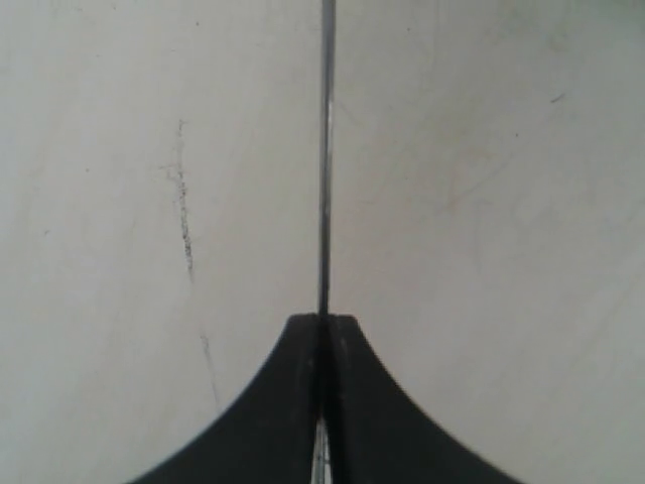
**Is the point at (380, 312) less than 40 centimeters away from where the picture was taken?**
Yes

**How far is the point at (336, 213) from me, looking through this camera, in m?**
The depth is 0.189 meters.

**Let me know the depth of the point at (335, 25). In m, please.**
It's 0.172 meters away.

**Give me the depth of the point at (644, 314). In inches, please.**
About 6.9 inches from the camera.

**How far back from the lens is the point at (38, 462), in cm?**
Looks like 24.8 centimeters.

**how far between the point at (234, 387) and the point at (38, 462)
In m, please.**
Roughly 0.117 meters.

